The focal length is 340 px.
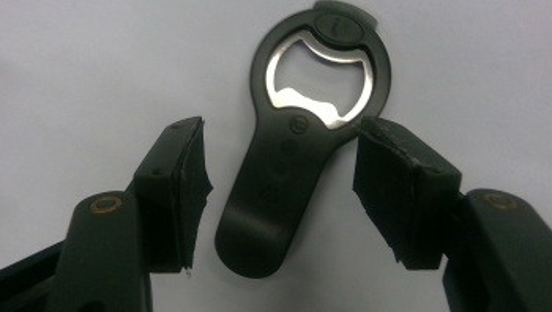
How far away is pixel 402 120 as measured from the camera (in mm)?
119

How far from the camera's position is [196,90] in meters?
0.127

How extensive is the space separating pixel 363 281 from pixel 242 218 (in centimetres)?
5.0

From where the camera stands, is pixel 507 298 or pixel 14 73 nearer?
pixel 507 298

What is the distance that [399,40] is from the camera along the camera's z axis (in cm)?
11.7

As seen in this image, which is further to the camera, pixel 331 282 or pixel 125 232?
pixel 331 282

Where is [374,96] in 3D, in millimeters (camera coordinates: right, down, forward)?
(33, -20, 117)

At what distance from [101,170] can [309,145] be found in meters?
0.085

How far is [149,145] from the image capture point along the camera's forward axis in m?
0.132

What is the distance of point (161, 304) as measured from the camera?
13.7 cm

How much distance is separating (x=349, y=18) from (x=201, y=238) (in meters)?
0.096

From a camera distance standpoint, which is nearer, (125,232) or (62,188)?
(125,232)

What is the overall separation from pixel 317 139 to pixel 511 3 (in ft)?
0.246

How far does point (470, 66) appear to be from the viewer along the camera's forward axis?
11.5 centimetres

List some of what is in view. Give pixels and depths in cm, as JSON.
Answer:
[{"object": "black bottle opener", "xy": [262, 222], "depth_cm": 11.8}]

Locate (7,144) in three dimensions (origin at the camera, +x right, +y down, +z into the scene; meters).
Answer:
(-0.116, -0.005, 0.140)

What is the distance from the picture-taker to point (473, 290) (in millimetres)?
65

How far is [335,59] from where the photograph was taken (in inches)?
4.69
